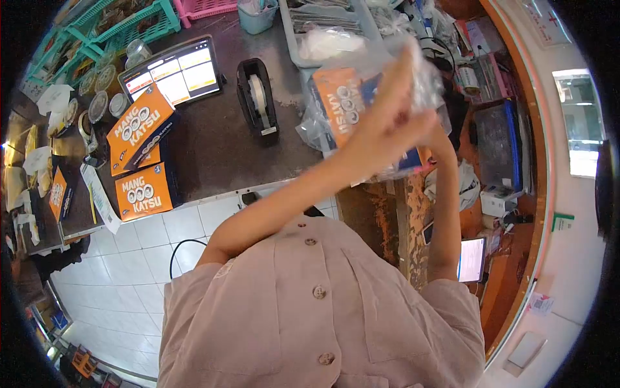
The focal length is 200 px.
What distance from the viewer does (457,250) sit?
28.3 cm

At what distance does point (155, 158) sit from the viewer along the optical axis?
0.35 m

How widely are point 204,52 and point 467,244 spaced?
1121 mm

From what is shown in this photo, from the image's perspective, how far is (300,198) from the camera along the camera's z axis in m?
0.21

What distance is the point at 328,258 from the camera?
219 mm

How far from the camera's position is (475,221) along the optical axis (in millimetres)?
739

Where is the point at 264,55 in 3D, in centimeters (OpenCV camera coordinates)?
(-12.0, -38.4, 45.8)

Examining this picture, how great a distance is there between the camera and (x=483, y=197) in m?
0.71

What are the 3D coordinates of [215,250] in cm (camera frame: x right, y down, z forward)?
(-12.7, 8.1, 24.8)

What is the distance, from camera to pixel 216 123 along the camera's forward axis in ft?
1.43

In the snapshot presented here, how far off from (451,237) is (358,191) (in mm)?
1015

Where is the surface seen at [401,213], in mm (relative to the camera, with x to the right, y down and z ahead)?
(333, 76, 642)

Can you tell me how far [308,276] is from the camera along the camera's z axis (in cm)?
19.3

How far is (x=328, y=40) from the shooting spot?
15.93 inches
